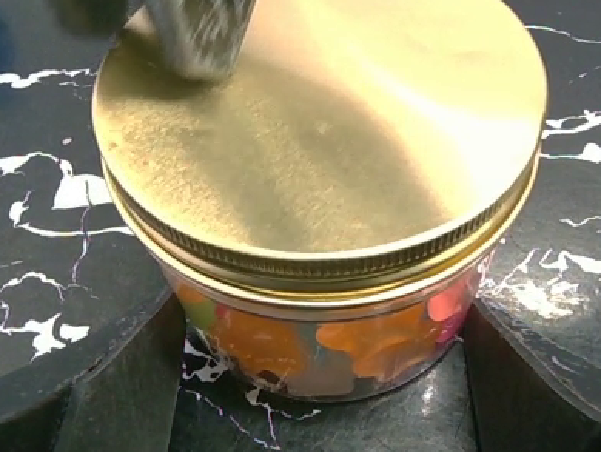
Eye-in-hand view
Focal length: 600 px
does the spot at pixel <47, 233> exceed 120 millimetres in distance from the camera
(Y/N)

Y

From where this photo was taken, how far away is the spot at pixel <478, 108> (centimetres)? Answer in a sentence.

From where the picture was taken, the spot at pixel <478, 108> is about 9.9 centimetres away.

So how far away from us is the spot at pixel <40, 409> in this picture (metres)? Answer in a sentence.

The spot at pixel <40, 409> appears at a camera distance of 0.078 metres.

